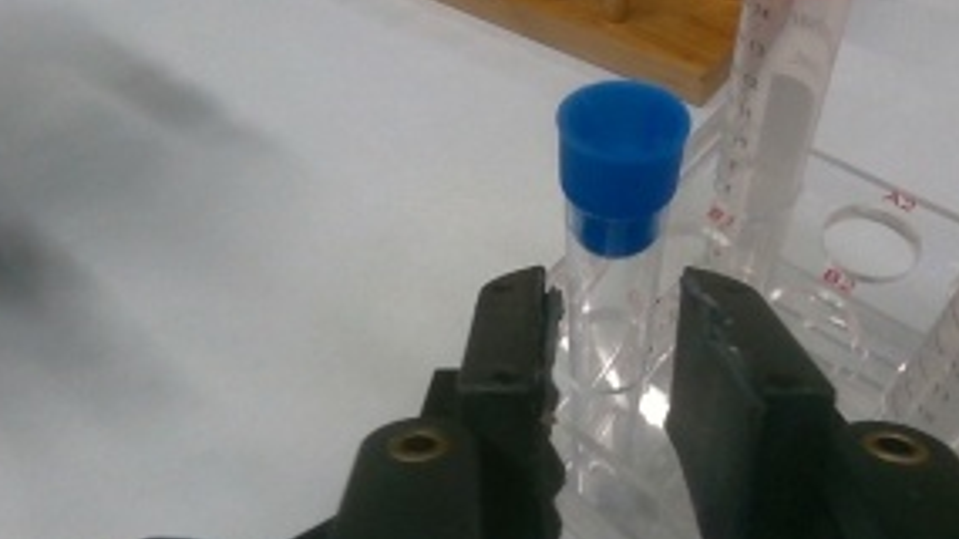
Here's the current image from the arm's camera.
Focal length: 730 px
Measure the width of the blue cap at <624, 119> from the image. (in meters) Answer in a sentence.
From the image, the width of the blue cap at <624, 119> is estimated at 0.012 meters.
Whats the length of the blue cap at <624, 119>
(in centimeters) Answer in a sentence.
Based on the photo, the length of the blue cap at <624, 119> is estimated at 1.8 centimeters.
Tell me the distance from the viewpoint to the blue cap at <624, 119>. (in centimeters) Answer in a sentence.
The blue cap at <624, 119> is at a depth of 7.5 centimeters.
